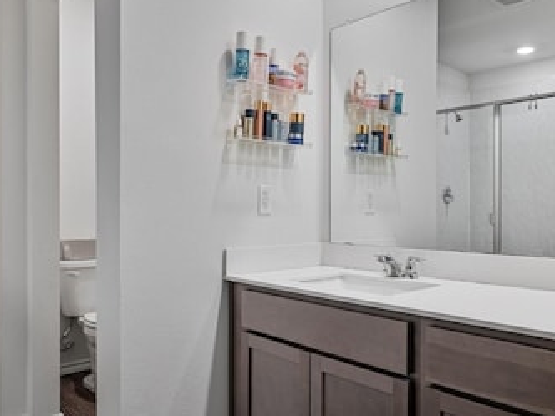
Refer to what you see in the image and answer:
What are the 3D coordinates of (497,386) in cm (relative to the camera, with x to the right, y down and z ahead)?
(53, 43, 121)

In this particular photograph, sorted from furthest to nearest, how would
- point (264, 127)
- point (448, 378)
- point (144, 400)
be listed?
point (264, 127) > point (144, 400) > point (448, 378)

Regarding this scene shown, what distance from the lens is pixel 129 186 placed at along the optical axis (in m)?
1.76

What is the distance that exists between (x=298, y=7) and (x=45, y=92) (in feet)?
4.41

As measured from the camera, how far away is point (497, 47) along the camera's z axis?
1866 millimetres

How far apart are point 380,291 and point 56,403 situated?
1787mm

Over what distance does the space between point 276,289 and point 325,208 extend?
0.73 meters

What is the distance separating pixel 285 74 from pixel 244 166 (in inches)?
17.3

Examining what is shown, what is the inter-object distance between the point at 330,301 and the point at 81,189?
2485 millimetres

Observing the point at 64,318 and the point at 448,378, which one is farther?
the point at 64,318

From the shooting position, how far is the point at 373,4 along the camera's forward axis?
87.9 inches

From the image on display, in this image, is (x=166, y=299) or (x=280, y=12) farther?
(x=280, y=12)

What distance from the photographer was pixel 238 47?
2.07 metres

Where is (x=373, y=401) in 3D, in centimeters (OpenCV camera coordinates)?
(28, 57, 148)

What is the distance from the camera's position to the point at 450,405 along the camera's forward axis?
1.30 metres

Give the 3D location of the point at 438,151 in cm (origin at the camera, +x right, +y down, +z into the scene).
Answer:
(65, -23, 202)

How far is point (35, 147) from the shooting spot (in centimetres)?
255

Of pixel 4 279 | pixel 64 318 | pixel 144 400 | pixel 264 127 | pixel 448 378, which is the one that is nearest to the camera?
pixel 448 378

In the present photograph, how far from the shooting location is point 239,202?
2105 millimetres

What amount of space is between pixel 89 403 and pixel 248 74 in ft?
6.92

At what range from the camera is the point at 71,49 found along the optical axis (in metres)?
3.47

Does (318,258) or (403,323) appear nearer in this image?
(403,323)

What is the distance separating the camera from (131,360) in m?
1.77
